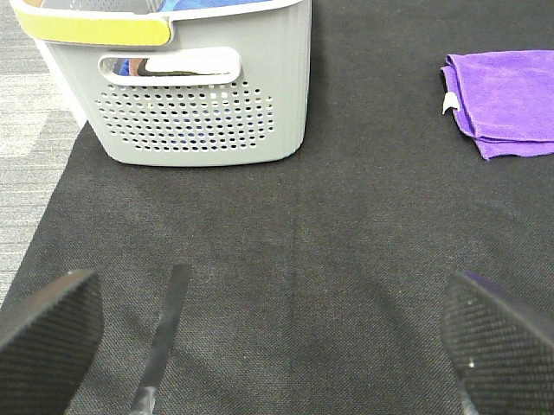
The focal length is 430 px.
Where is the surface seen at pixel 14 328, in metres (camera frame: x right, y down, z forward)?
(-0.047, 0.026, 0.078)

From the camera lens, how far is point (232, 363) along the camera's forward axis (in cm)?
33.6

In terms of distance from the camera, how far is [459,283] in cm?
10.7

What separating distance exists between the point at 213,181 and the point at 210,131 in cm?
6.1

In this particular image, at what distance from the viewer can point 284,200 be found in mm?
439

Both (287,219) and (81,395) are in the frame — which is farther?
(287,219)

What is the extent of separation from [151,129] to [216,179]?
0.280ft

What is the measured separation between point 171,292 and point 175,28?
0.221 meters

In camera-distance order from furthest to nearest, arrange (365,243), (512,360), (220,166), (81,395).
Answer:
(220,166) > (365,243) > (81,395) > (512,360)

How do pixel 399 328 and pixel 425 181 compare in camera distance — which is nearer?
pixel 399 328

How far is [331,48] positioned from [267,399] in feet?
1.498

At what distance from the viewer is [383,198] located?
43.3 cm

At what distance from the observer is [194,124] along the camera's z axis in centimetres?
41.8

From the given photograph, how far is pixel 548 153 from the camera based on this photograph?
0.458 metres

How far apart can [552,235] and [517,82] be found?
0.689 ft

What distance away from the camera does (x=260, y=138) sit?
1.437ft

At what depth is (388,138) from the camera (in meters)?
0.484

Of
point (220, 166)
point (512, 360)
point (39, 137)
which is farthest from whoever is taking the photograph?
point (39, 137)

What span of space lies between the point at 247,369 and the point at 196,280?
92mm

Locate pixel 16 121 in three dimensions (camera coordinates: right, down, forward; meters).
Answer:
(-0.840, -0.218, 1.402)

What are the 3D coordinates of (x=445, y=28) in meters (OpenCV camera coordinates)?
(0.242, -0.229, 0.615)

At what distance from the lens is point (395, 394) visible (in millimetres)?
317

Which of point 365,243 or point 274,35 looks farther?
point 365,243
